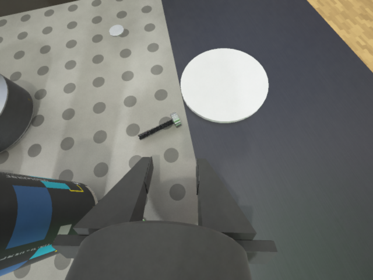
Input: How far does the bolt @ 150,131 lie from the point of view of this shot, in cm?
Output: 16
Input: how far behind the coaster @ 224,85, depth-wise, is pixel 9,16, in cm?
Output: 7
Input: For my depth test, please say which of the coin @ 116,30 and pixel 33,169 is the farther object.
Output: coin @ 116,30
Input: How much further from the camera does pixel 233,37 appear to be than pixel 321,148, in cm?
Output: 5
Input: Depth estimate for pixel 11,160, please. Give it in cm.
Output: 17
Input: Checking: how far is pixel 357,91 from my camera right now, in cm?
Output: 17
